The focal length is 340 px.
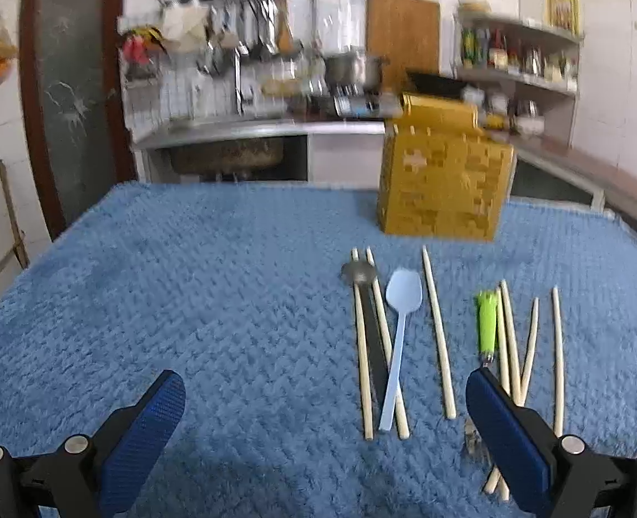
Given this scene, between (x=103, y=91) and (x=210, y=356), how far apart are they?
5.656 ft

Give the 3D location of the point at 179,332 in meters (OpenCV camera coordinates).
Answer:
(-0.114, 0.059, 0.260)

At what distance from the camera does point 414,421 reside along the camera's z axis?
194 millimetres

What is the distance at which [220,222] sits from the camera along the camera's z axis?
1.433ft

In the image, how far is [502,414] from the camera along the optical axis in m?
0.077

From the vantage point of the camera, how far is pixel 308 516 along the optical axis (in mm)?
142

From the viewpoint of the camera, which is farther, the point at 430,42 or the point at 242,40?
the point at 430,42

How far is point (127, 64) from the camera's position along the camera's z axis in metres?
1.216

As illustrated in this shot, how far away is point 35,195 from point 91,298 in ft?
5.974

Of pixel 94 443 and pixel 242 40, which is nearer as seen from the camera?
pixel 94 443

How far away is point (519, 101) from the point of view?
173.9 cm

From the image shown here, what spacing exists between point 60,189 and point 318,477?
2030 millimetres

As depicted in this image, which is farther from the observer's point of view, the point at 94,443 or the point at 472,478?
the point at 472,478

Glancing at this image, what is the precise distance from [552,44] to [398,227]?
193.4 centimetres

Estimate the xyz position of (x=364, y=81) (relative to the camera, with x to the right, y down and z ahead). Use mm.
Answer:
(181, -716, 1242)

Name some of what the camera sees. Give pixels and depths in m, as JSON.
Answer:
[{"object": "green-handled fork", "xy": [488, 321], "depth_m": 0.266}, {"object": "yellow perforated utensil holder", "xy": [443, 185], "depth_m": 0.378}, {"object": "blue cloth", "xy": [213, 312], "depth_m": 0.284}, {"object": "light blue spoon", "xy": [399, 346], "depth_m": 0.239}, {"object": "brown door", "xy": [69, 79], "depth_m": 1.220}, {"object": "dark metal spoon", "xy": [363, 279], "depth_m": 0.320}]

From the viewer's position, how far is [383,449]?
0.177 metres

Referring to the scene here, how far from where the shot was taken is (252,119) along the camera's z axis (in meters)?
1.275
